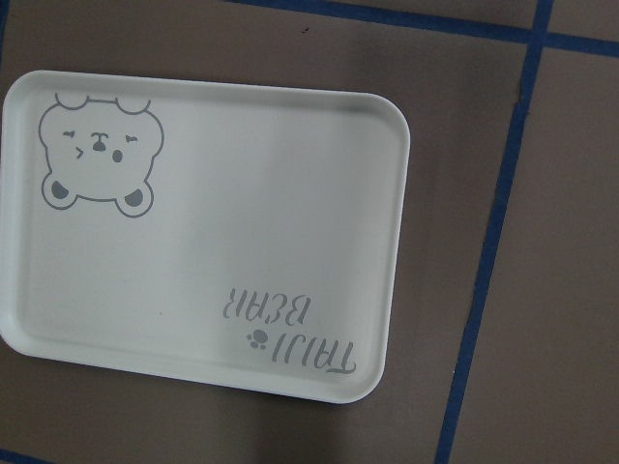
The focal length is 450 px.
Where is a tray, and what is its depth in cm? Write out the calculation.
Position in the image: (198, 231)
Edges: (185, 379), (209, 83)
Size in pixels = sqrt((209 - 185)**2 + (379 - 83)**2) = 297 px
Actual size ~ 22.4 cm
Distance from the camera = focal length * actual size / size in pixels = 450 * 22.4 / 297 = 33.9 cm
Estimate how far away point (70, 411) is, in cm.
36.5
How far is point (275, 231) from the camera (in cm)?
33.3
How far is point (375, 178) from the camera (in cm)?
32.1
